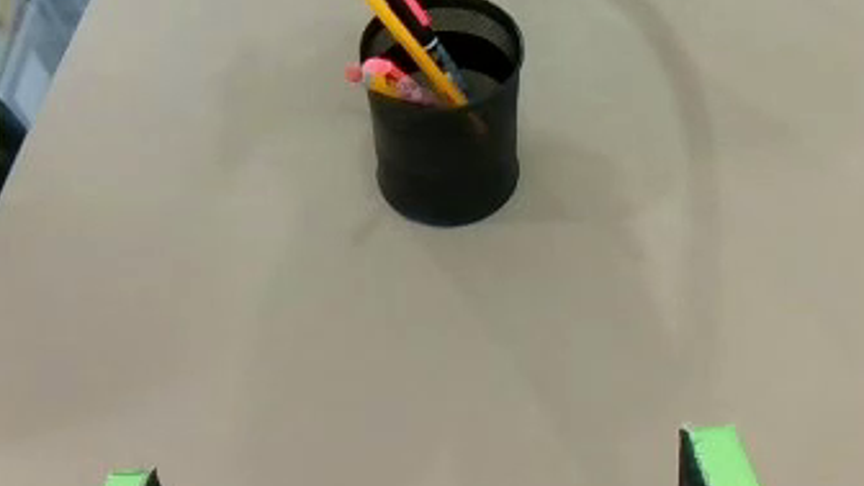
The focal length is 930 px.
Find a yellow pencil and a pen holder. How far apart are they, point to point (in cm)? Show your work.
Yellow pencil: at (438, 78), depth ≈ 45.4 cm
Pen holder: at (448, 163), depth ≈ 47.4 cm
Gap in the image plane ≈ 4.1 cm
Depth gap = 47.4 − 45.4 = 2.0 cm
Straight-line distance = √(gap in the image plane² + depth gap²) = √(4.1² + 2.0²) = 4.6 cm
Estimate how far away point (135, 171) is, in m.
0.558
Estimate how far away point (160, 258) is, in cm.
52.0
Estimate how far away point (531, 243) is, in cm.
50.9
